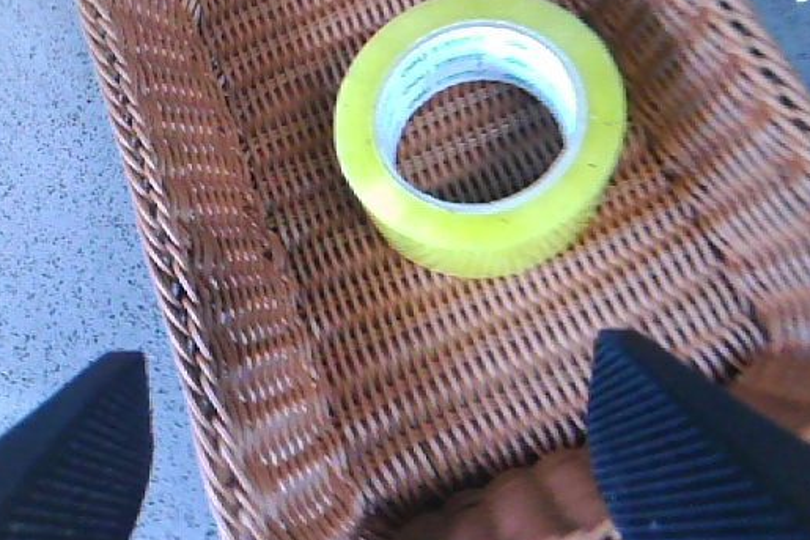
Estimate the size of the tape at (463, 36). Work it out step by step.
True size ≈ 11.6 cm
Edge pixels: (411, 259), (541, 0)
Apparent size = √((541 − 411)² + (259 − 0)²) = 290 px
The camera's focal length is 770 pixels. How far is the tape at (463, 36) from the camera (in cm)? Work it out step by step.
Distance = focal length × true size / apparent size = 770 × 11.6 / 290 = 30.8 cm
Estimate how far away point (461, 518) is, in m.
0.285
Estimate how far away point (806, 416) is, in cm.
25.2
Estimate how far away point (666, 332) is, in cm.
30.9
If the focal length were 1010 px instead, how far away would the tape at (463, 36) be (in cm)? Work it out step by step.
Distance = focal length × true size / apparent size = 1010 × 11.6 / 290 = 40.4 cm
